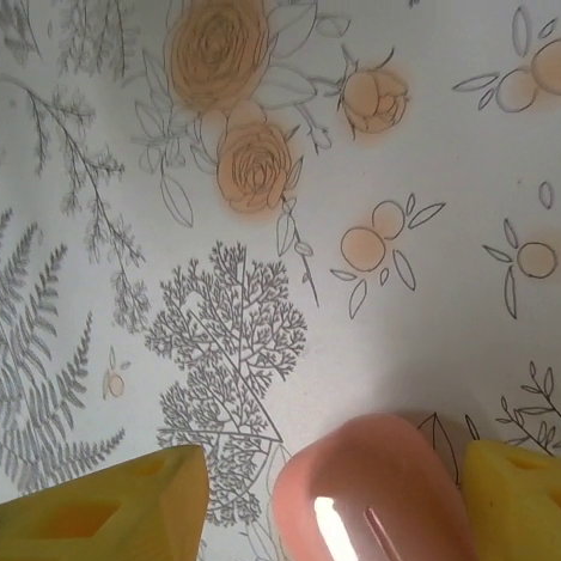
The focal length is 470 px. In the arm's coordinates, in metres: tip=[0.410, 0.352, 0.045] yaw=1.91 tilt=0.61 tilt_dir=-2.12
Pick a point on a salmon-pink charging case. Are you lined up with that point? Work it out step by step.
Salmon-pink charging case: pixel (374, 502)
Where the gripper would land if it went straight down: (354, 449)
Offset right in the picture ≈ 0.006 m
Offset up in the picture ≈ -0.010 m
Picture right, in the arm's axes = (cos(yaw), sin(yaw)) = (cos(1.91), sin(1.91)) = (-0.333, 0.943)
Picture up, in the arm's axes = (-sin(yaw), cos(yaw)) = (-0.943, -0.333)
Move = offset right × picture right + offset up × picture up = 0.006 × (-0.333, 0.943) + (-0.010) × (-0.943, -0.333) = (0.007, 0.009) m
New position = tip + move = (0.410, 0.352) + (0.007, 0.009) = (0.417, 0.361) m
Length of the move = √(0.007² + 0.009²) = 0.011 m
Lined up (within 0.02 m)? 0.011 < 0.02, so yes
